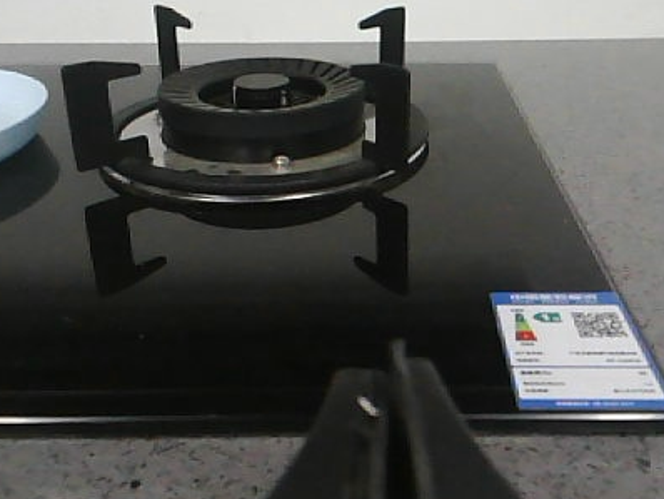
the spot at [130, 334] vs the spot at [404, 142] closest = The spot at [130, 334].
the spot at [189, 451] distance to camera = 24 centimetres.
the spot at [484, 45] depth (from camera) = 69 centimetres.
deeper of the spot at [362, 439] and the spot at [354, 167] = The spot at [354, 167].
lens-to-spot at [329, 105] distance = 41 centimetres.
